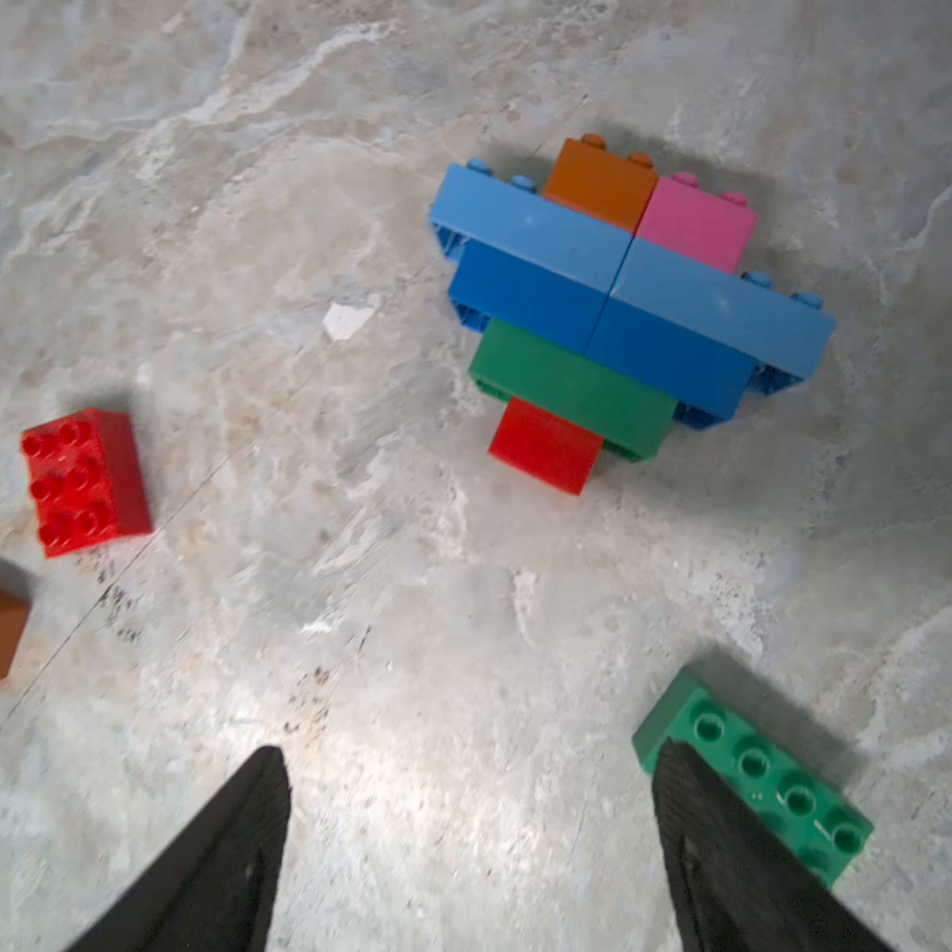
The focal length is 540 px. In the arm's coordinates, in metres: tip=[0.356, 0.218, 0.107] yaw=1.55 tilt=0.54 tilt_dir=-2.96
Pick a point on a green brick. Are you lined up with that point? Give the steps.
Green brick: pixel (772, 774)
Spot straight below the gripper: (492, 637)
Error right in the image ≈ 0.088 m
Error up in the image ≈ -0.031 m
Image right, in the arm's axes = (cos(yaw), sin(yaw)) = (cos(1.55), sin(1.55)) = (0.021, 1.000)
Image up, in the arm's axes = (-sin(yaw), cos(yaw)) = (-1.000, 0.021)
Move = error right × image right + error up × image up = 0.088 × (0.021, 1.000) + (-0.031) × (-1.000, 0.021) = (0.033, 0.087) m
New position = tip + move = (0.356, 0.218) + (0.033, 0.087) = (0.389, 0.305) m
Distance to move = √(0.033² + 0.087²) = 0.093 m
Lined up (within 0.02 m)? 0.093 ≥ 0.02, so no
